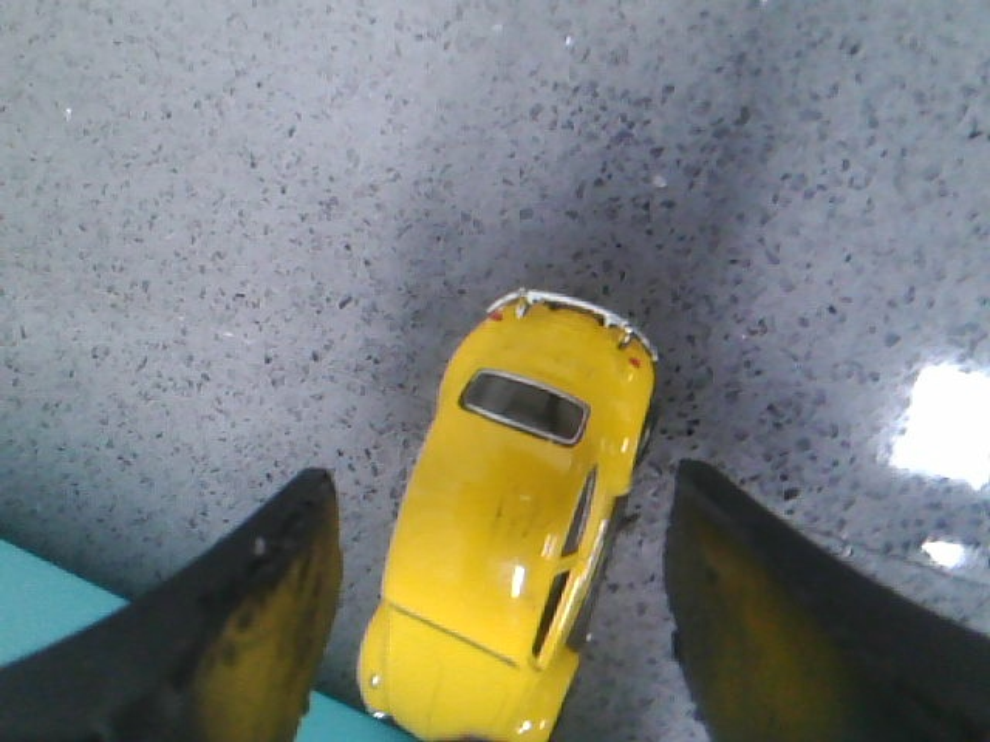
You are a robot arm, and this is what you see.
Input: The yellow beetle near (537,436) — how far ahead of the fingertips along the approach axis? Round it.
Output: 3 cm
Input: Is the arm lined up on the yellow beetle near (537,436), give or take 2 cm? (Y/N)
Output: Y
